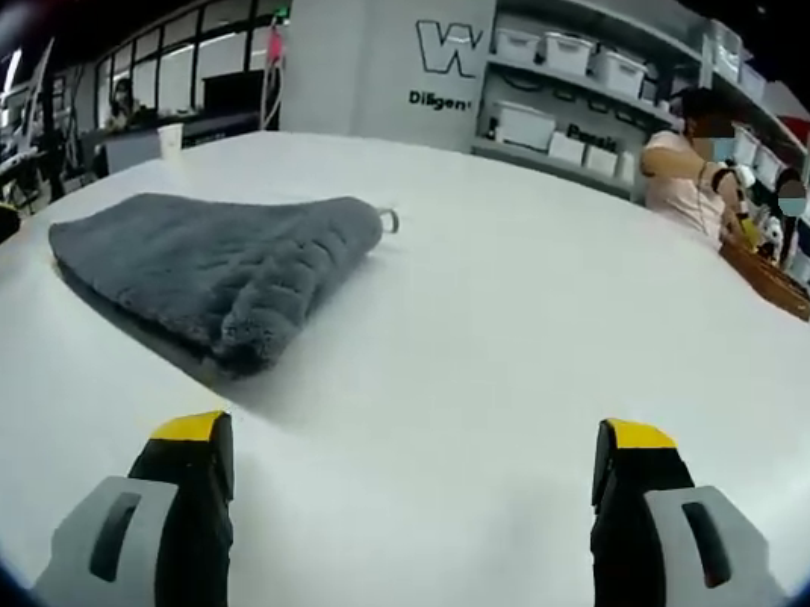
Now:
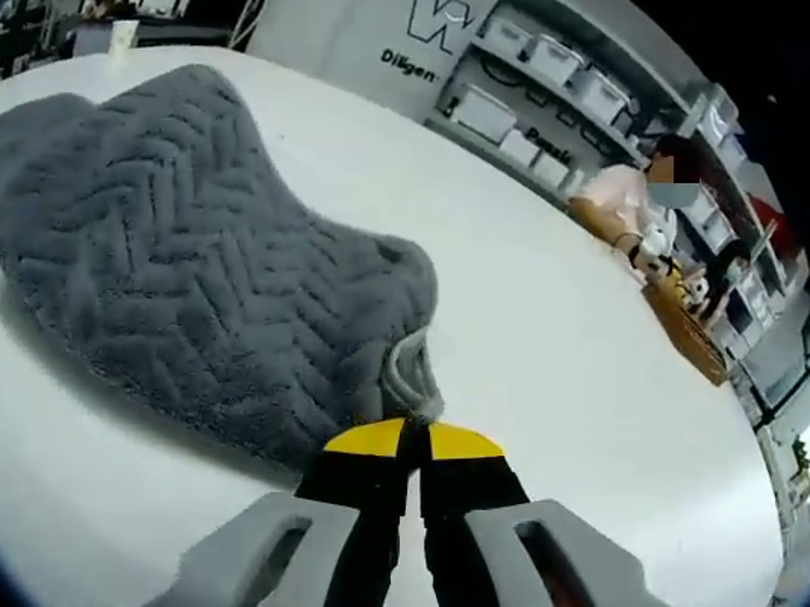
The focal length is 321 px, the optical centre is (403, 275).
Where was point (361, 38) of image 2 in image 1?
[383, 87]
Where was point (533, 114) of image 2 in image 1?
[567, 111]
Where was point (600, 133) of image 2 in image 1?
[631, 109]
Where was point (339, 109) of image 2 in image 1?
[413, 165]
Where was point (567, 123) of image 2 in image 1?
[600, 110]
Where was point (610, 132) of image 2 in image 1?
[640, 105]
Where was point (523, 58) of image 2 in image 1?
[539, 61]
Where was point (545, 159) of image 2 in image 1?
[593, 152]
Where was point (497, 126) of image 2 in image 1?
[540, 134]
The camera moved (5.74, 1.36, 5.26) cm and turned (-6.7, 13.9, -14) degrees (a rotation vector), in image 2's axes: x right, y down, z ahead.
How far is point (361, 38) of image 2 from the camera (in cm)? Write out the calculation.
In image 1: (383, 87)
Lens distortion: too large to triangulate
Depth: about 200.7 cm
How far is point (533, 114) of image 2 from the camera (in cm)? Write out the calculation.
In image 1: (567, 111)
Lens distortion: too large to triangulate
Depth: about 213.7 cm
